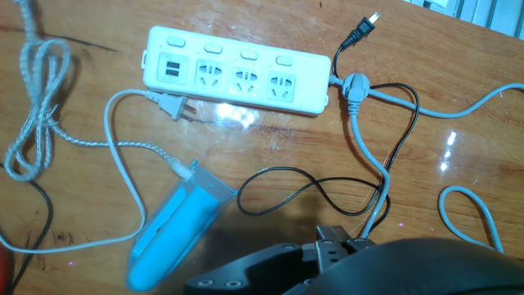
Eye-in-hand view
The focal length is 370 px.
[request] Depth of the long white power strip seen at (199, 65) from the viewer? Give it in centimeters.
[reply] 42.9 centimeters from the camera.
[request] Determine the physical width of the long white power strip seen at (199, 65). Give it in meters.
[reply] Just about 0.071 meters.
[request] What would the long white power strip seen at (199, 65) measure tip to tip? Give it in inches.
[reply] About 8.6 inches, I think.
